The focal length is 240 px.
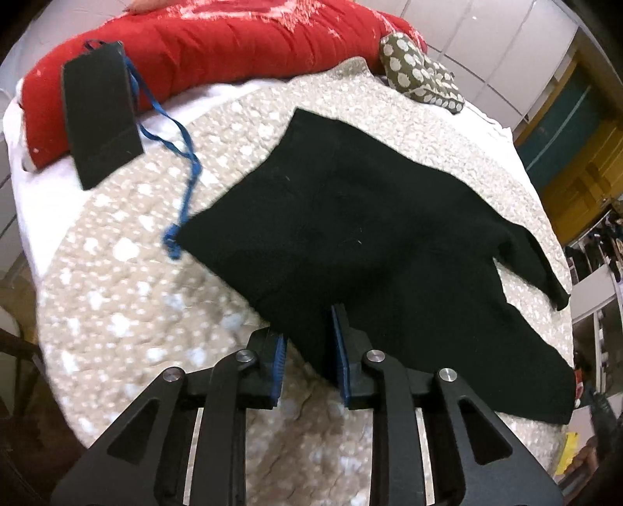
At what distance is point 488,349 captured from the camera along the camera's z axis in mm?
164

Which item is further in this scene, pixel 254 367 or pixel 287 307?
pixel 287 307

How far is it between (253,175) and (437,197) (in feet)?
0.657

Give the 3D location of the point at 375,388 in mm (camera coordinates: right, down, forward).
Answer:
(22, 43, 68)

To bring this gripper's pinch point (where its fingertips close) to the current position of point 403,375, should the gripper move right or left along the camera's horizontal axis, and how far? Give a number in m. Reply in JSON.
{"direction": "right", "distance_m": 0.031}

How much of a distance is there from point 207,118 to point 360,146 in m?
0.177

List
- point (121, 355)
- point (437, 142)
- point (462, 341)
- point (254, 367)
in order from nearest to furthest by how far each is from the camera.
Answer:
point (254, 367)
point (121, 355)
point (462, 341)
point (437, 142)

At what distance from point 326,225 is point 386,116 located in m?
0.325

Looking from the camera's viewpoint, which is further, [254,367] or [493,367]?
[493,367]

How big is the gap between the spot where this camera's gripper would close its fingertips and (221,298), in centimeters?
5.5

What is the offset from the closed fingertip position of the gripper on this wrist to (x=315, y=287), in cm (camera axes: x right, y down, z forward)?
(0.5, -1.5, 1.3)

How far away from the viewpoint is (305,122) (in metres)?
0.248

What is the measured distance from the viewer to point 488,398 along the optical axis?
0.139 m

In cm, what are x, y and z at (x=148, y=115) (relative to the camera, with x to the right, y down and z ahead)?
(-20.7, -18.0, 22.0)

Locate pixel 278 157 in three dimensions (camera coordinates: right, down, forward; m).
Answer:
(-0.027, -0.089, 0.208)

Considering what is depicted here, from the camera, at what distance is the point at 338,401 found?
0.419ft

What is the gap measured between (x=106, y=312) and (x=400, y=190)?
26.7 cm

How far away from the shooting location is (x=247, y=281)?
130 millimetres

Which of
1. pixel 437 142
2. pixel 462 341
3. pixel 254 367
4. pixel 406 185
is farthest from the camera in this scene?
pixel 437 142

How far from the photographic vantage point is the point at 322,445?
0.111m

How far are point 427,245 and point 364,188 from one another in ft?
0.256

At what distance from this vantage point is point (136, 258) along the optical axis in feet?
0.418

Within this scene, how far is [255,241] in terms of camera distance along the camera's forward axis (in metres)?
0.147

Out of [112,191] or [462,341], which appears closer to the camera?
[112,191]

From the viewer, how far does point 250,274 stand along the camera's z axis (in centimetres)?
13.3

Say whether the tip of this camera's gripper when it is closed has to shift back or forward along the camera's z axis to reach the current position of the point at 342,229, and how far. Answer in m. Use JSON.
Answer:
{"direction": "forward", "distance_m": 0.049}

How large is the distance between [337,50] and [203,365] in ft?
1.853
